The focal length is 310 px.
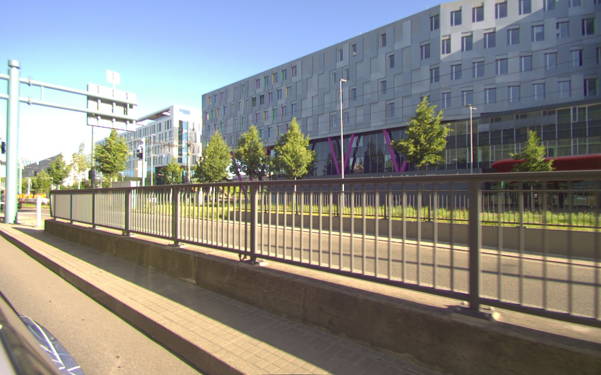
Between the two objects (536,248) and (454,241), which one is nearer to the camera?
(536,248)

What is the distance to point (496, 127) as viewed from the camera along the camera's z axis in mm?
40165

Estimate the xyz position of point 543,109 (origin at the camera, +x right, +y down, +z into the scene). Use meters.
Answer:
(29.45, -8.85, 37.14)

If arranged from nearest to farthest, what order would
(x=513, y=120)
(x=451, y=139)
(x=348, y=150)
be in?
(x=513, y=120), (x=451, y=139), (x=348, y=150)

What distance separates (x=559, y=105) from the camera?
36.7 meters

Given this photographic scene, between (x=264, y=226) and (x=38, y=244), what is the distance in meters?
8.00

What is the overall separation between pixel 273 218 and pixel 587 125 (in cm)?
3949

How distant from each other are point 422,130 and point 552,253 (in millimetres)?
29122

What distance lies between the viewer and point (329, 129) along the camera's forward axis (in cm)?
5642

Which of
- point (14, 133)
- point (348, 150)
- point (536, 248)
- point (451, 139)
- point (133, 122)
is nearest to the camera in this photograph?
point (536, 248)

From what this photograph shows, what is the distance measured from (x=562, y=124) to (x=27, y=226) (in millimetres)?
48487

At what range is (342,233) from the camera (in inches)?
456

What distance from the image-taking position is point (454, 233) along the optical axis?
9480 millimetres

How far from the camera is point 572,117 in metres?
39.5

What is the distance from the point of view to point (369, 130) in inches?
2014

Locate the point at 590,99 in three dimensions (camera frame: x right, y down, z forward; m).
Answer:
(32.97, -9.45, 34.93)

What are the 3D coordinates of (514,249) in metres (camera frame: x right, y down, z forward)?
(5.85, 1.65, 8.37)

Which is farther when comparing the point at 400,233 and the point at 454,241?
the point at 400,233

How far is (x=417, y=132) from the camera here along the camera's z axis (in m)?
34.6

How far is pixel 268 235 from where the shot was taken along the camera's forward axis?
1136 centimetres

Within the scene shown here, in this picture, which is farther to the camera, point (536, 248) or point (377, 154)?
point (377, 154)

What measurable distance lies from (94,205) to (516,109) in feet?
157

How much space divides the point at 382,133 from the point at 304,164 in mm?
28807
